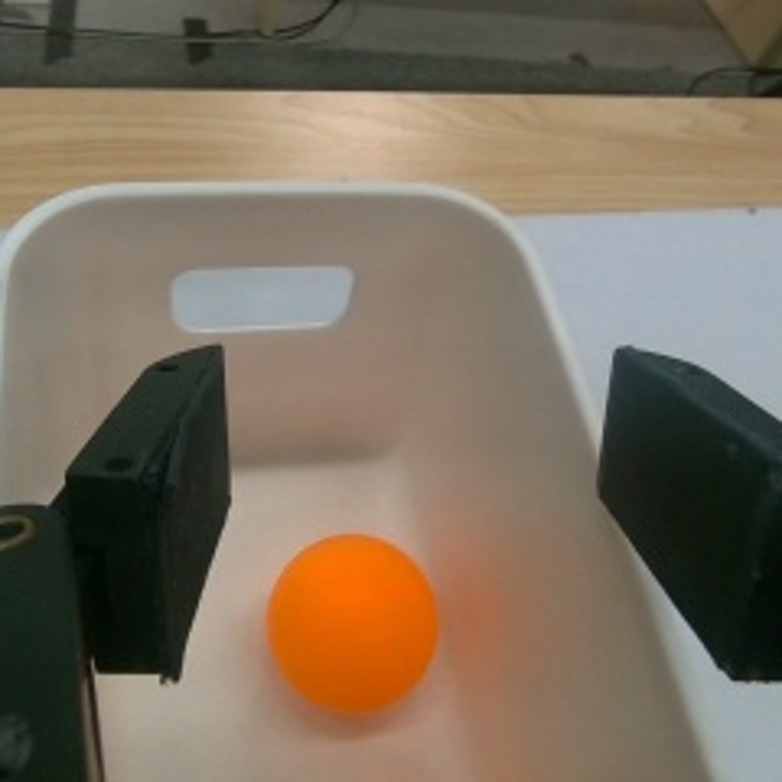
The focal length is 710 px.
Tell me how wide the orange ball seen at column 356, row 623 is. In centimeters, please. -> Close to 4.1 centimeters.
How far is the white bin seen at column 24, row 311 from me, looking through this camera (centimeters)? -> About 12.6 centimeters.
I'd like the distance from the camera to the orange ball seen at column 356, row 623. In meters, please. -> The camera is 0.165 meters from the orange ball seen at column 356, row 623.
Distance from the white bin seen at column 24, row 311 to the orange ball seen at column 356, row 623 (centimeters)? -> 10.0 centimeters
